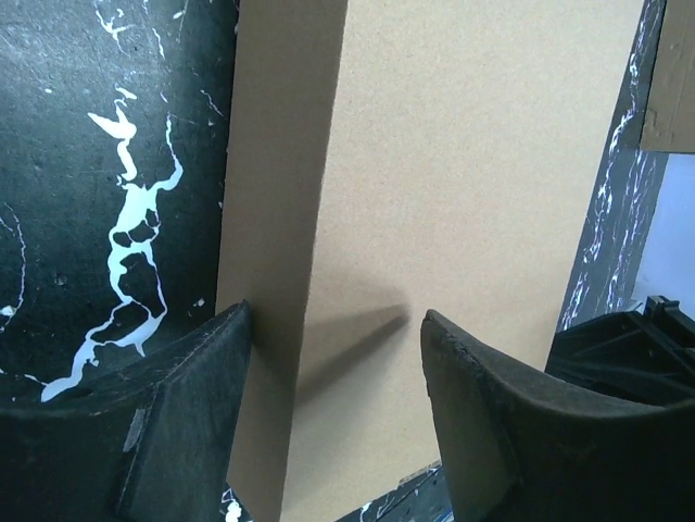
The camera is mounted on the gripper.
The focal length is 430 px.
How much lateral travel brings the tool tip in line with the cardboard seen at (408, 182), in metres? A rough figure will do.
Right: 0.02 metres.

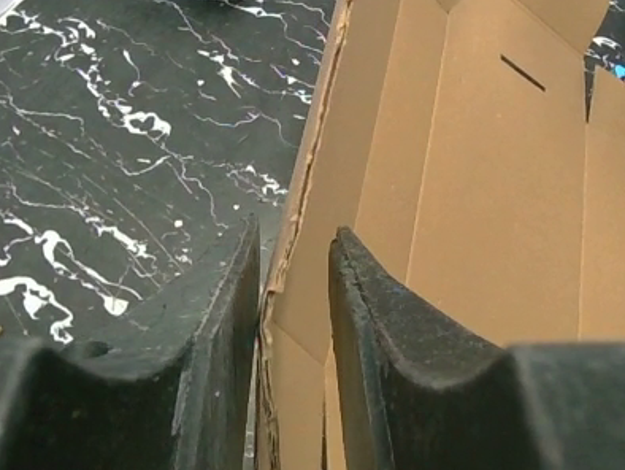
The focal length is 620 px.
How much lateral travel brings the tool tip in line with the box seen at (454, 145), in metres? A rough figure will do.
Right: 0.09 metres.

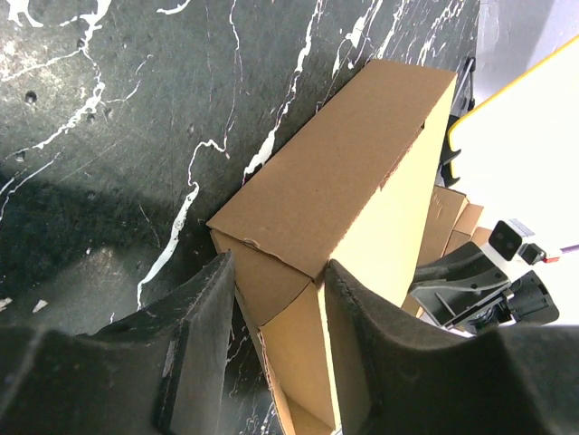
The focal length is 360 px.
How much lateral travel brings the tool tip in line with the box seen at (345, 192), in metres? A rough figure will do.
Right: 0.03 metres.

